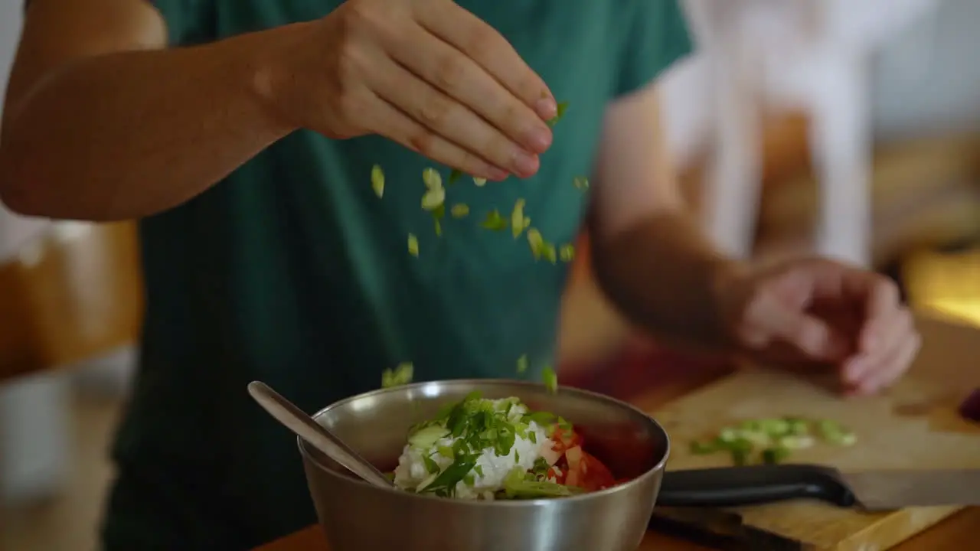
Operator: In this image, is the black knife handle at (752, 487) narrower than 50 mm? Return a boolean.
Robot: true
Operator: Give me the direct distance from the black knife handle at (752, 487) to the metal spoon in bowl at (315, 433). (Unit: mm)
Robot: around 308 mm
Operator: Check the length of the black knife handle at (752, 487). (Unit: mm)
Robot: around 123 mm
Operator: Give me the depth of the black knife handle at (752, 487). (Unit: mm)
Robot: around 1079 mm
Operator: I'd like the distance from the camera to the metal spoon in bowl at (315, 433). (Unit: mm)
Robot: around 954 mm
